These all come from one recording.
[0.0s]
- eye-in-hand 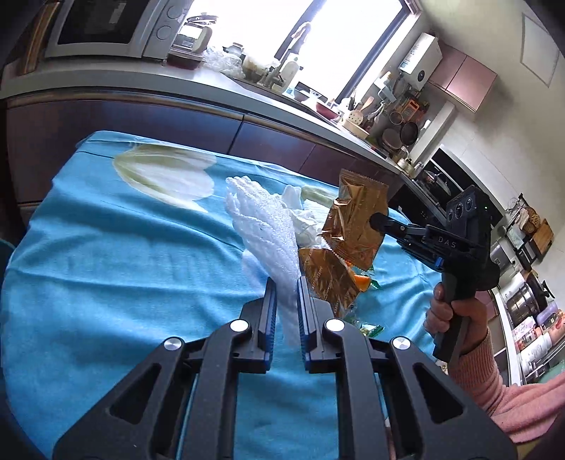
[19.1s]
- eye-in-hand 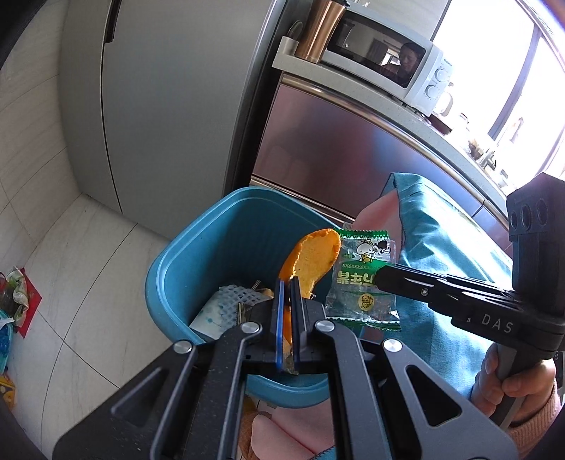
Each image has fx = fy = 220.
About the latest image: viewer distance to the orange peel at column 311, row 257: 13.4 centimetres
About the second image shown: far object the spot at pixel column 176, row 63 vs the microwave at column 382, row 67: the microwave at column 382, row 67
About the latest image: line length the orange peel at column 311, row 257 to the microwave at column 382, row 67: 66.9 centimetres
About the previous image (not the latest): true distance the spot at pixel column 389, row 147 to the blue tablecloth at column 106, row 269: 221.2 centimetres
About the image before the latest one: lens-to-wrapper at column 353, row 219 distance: 24.4 centimetres
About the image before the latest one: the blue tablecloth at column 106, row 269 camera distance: 13.7 centimetres
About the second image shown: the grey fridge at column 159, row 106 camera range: 42.7 centimetres
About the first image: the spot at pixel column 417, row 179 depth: 171.6 centimetres
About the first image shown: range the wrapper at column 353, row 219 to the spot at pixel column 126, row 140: 35.0 centimetres
